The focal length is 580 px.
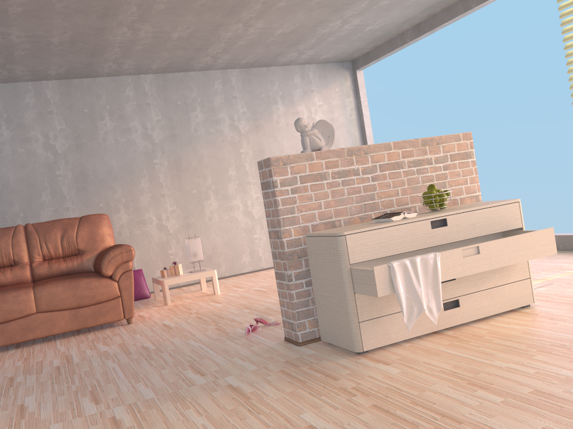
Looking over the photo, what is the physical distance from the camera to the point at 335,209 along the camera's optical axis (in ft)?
10.9

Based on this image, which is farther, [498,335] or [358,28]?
[358,28]

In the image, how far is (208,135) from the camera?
6.82 m

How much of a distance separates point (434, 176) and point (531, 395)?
1.78 meters

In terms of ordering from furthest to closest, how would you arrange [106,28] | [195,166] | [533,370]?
[195,166]
[106,28]
[533,370]

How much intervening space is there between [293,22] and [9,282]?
348 cm

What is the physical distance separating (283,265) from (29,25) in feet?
9.62

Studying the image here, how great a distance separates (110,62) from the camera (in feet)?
19.1

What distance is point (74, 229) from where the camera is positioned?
525 cm

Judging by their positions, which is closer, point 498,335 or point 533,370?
point 533,370

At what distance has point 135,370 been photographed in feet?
10.6

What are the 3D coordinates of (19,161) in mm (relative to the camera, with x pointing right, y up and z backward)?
(-2800, 553, -5992)

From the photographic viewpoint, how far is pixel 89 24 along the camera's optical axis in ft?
15.3

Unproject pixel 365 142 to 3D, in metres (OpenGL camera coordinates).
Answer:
(1.04, 0.95, -7.62)

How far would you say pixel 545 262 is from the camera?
4.60 metres

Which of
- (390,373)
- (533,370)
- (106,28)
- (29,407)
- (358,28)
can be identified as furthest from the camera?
(358,28)

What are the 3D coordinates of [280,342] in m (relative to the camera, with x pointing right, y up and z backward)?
(-0.03, -0.74, -3.34)

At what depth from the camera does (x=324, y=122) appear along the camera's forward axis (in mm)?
3361

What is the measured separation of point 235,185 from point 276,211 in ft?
12.4

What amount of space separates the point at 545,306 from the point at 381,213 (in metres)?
1.04

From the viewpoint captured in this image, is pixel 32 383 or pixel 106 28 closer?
pixel 32 383

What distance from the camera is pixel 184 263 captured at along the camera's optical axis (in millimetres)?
6645

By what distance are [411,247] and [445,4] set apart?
370cm
